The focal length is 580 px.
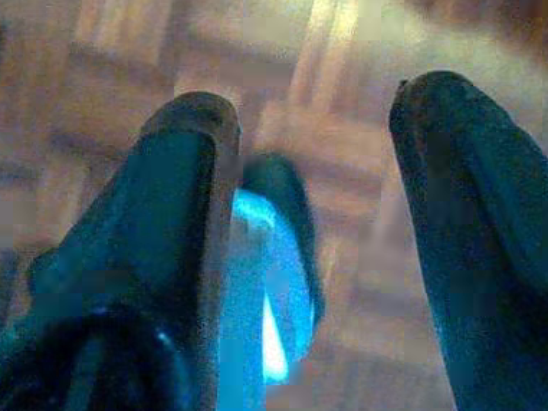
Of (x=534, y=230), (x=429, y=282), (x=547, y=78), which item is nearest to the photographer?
(x=534, y=230)

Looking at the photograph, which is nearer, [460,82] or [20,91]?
[460,82]

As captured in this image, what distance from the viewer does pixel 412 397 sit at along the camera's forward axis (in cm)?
69.9

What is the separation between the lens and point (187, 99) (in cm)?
8.8

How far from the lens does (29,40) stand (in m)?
0.648

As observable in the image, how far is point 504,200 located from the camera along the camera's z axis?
0.063 m

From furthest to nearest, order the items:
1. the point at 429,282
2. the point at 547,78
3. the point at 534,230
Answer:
the point at 547,78
the point at 429,282
the point at 534,230

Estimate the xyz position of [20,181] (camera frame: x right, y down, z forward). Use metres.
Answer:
(-0.285, -0.028, 0.672)

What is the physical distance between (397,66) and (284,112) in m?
0.134

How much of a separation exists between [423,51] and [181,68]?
264 mm

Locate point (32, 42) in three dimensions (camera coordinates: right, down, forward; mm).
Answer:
(-269, -182, 648)

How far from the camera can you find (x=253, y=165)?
64.6 cm

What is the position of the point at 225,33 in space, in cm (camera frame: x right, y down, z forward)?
(-5.4, -18.8, 62.4)

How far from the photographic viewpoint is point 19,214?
2.227 feet

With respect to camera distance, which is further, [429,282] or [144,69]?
[144,69]

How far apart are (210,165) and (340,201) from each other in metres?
0.587

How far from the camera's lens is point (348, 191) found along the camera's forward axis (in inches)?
25.58

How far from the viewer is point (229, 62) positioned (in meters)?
0.625

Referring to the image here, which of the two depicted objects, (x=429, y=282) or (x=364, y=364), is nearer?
(x=429, y=282)

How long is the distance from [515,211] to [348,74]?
1.895 feet

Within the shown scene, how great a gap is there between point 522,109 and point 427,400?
0.356 meters

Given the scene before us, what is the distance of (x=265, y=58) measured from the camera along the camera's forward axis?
0.622 metres

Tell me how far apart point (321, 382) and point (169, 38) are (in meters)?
0.435
